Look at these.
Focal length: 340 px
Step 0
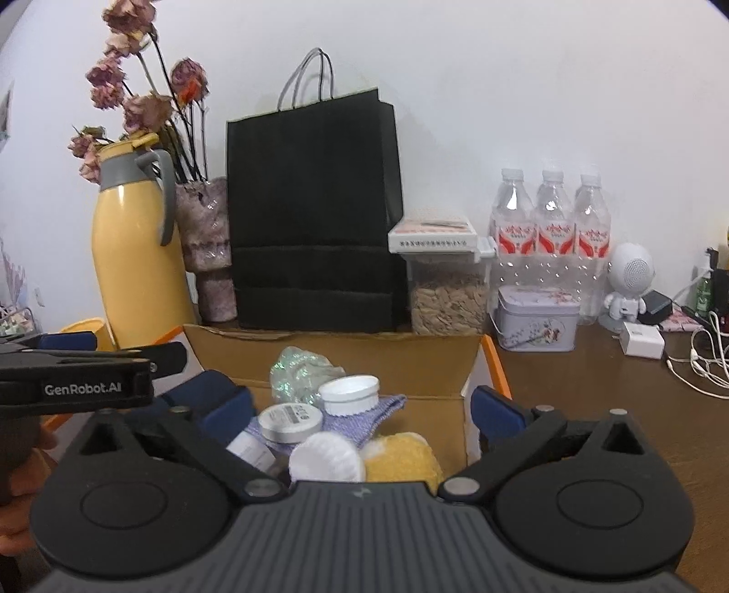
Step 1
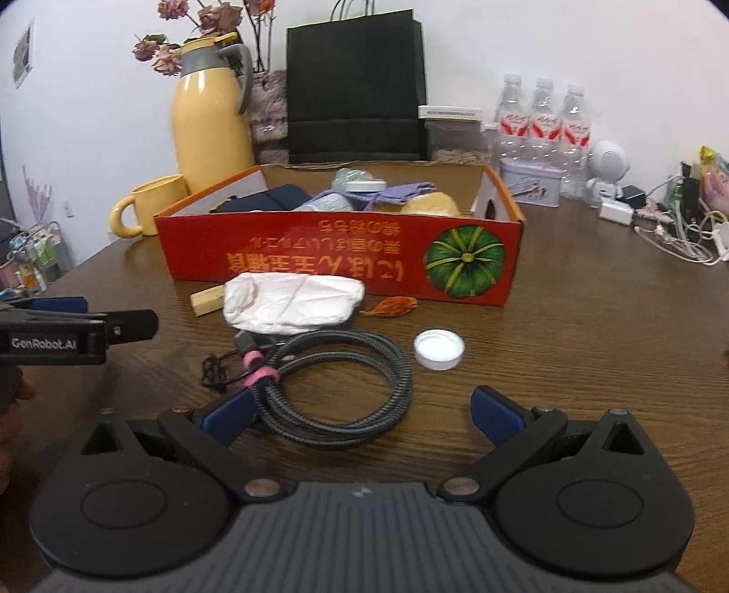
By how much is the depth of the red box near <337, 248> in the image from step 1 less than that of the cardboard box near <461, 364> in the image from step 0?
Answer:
4.6 cm
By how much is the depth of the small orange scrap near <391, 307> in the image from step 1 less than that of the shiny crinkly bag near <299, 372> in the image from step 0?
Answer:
4.1 cm
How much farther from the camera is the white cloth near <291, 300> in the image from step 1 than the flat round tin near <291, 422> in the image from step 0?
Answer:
3.4 cm
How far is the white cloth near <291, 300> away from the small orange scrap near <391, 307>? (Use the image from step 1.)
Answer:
7.1 cm
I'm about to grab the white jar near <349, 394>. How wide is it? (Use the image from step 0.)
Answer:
3.9 cm
